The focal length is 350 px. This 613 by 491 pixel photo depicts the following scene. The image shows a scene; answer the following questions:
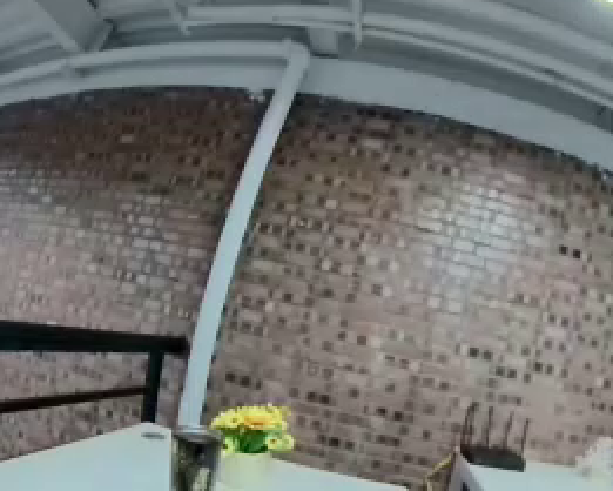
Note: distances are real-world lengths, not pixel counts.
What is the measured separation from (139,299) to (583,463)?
2.25 m

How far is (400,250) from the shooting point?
1587 mm

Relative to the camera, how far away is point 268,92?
79.79 inches

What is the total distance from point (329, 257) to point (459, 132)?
89.9 centimetres

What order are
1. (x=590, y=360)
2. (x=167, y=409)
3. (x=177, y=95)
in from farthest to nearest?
(x=177, y=95) → (x=167, y=409) → (x=590, y=360)

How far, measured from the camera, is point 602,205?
1.43 meters

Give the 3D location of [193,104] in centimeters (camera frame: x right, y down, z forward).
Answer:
(-65.3, -81.3, 212.3)

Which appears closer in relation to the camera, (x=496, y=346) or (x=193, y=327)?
(x=496, y=346)

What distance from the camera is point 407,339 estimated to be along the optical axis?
1.46 meters

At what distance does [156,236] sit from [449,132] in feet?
5.14

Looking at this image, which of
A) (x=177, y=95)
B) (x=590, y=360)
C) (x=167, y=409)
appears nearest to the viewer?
(x=590, y=360)

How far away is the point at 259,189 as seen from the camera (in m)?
1.85

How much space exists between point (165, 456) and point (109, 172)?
1.85 m

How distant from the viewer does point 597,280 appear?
1321 millimetres

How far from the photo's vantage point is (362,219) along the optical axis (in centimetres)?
167.2

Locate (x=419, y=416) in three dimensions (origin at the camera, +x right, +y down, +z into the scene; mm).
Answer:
(468, 730, 1341)

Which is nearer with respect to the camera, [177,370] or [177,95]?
[177,370]

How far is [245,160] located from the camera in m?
1.93

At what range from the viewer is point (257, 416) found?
2.419 ft

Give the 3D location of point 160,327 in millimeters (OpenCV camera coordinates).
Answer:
(-738, 377, 1762)

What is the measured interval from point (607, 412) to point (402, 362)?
103.5 centimetres

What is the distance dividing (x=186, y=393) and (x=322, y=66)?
1.78 meters

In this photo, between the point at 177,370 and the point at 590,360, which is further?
the point at 177,370
